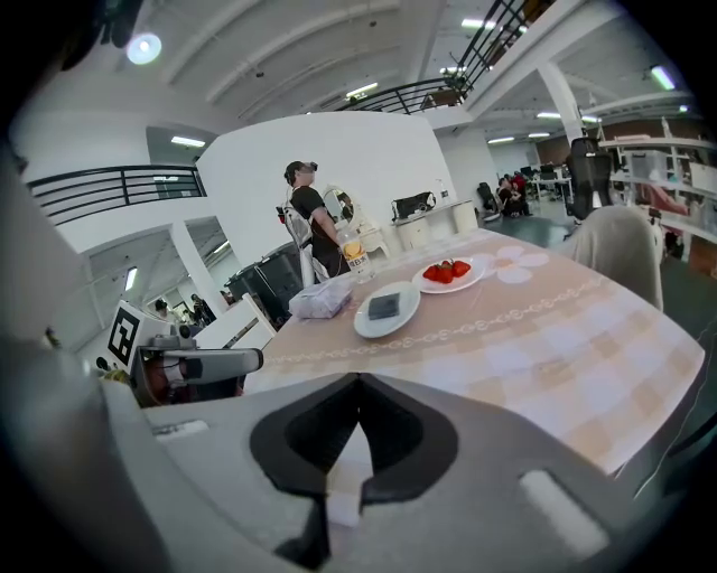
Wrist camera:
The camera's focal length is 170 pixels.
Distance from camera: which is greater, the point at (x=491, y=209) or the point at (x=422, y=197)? point at (x=491, y=209)
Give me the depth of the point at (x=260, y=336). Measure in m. 0.70
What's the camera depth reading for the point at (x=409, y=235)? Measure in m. 1.95
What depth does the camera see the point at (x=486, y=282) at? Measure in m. 0.26
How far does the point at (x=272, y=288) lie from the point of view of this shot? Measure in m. 2.24
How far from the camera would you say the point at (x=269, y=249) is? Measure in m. 2.64
